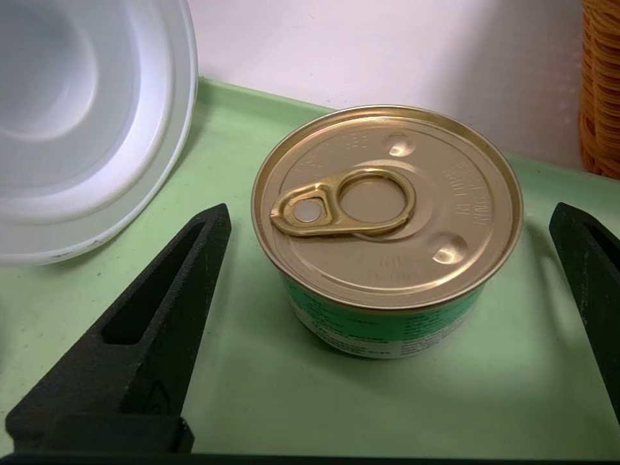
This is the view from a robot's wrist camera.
How far off is the gold-lidded green tin at (387, 226) from whoever took this picture?

10 cm

Of pixel (132, 103) and pixel (379, 425), which has the smaller depth?

Pixel (379, 425)

what depth is pixel (119, 95) at

15 cm

From the camera's point of view, is pixel (74, 285) or pixel (423, 396) farther away?

Pixel (74, 285)

Compute the depth of pixel (122, 32) in camera coordinates.

14 cm

What is the true 3D distance from the gold-lidded green tin at (387, 226) to pixel (74, 285)?

11 cm

